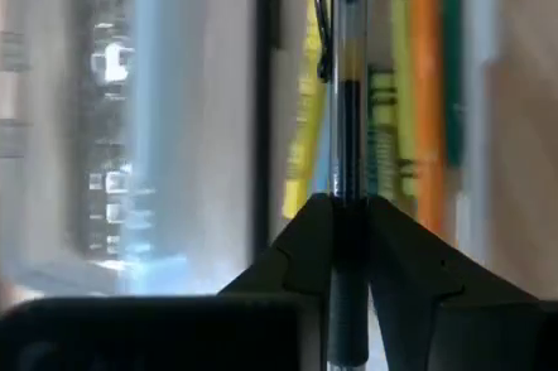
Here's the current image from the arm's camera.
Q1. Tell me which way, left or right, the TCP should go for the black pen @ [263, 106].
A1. left

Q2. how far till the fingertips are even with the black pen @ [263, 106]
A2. ~6.7 centimetres

